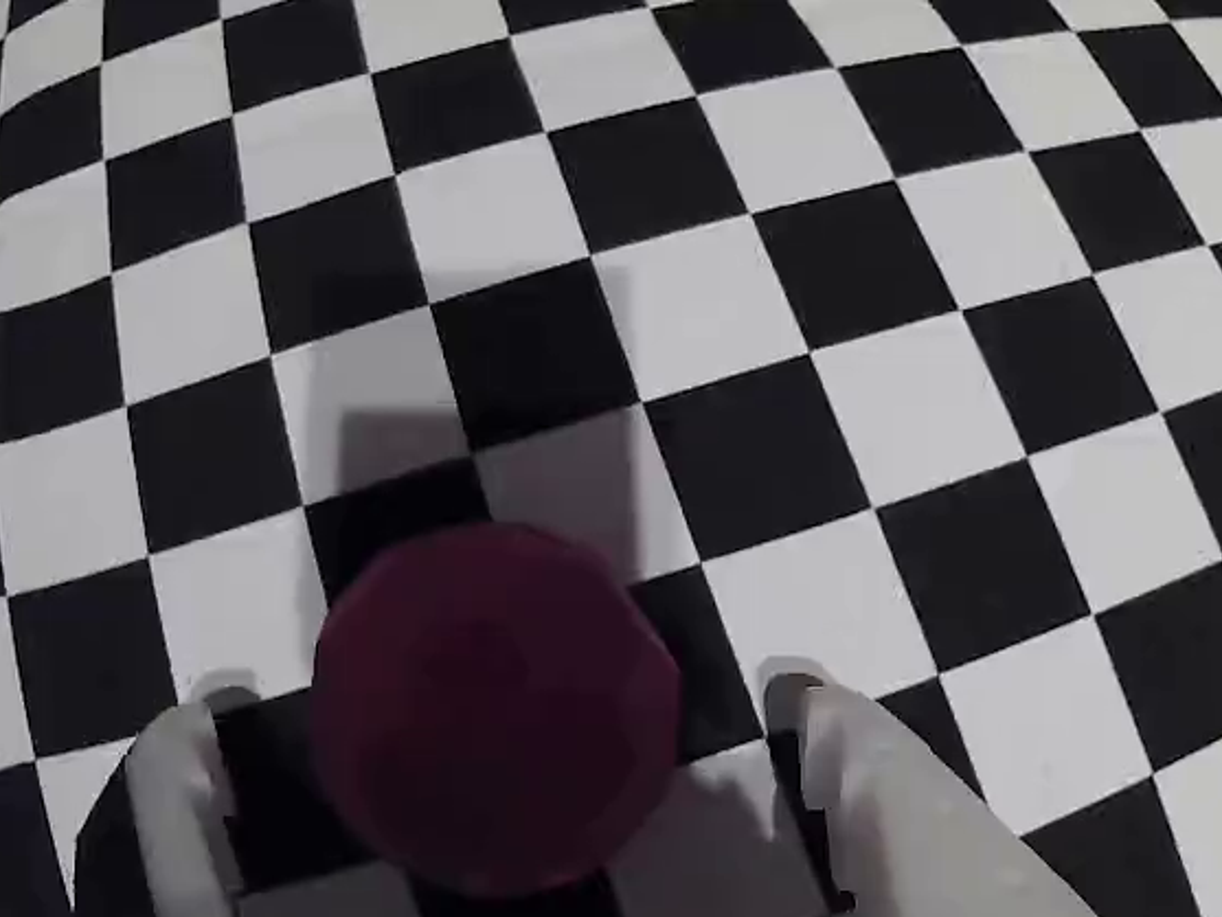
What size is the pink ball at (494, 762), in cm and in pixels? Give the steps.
Actual span ≈ 3.3 cm
Opposite edges: (494, 523), (494, 896)
Span in the image = 896 − 523 = 373 px
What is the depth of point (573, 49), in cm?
15.5
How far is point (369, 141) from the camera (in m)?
0.148
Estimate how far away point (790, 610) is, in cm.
13.0
